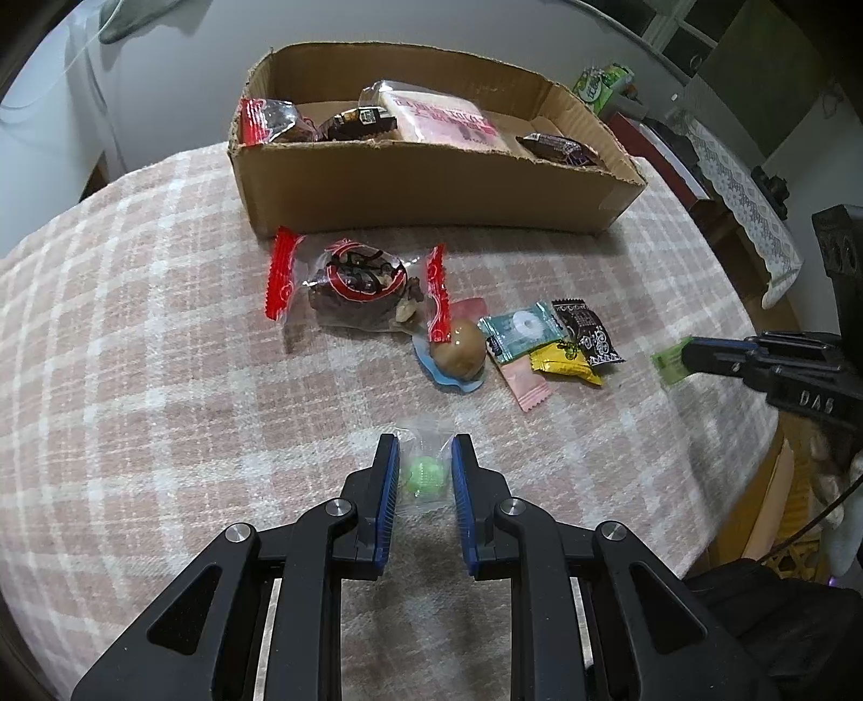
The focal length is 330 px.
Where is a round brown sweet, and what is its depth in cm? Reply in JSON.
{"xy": [459, 358], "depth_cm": 14.6}
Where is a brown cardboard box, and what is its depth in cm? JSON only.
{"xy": [330, 186], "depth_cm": 13.6}
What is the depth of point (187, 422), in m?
0.121
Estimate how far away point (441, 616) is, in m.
0.114
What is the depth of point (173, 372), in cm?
12.6
